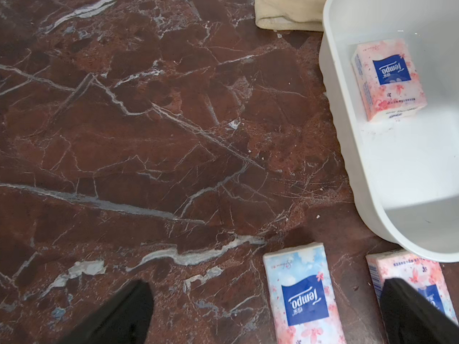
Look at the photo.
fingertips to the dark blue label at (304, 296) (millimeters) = 113
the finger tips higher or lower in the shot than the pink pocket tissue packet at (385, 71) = lower
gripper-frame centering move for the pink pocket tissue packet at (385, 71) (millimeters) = right 122; up 49
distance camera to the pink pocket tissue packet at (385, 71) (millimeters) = 243
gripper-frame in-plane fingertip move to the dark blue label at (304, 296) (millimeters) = right 31; down 90
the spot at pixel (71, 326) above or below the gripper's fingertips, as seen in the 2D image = below
